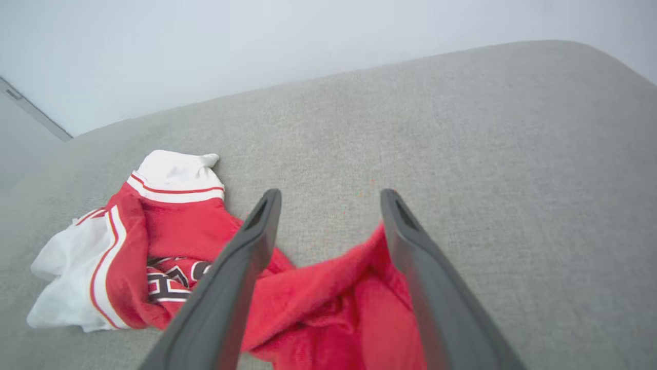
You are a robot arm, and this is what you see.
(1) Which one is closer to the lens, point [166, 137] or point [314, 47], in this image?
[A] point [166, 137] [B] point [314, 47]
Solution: [A] point [166, 137]
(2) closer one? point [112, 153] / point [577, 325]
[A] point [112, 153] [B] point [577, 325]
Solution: [B] point [577, 325]
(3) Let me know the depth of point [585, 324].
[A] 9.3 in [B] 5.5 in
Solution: [B] 5.5 in
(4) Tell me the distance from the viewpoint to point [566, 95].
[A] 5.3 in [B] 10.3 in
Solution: [B] 10.3 in
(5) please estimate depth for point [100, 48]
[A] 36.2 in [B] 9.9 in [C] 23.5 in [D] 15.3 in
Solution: [C] 23.5 in
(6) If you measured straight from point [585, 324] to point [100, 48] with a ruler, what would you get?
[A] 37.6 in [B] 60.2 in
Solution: [A] 37.6 in
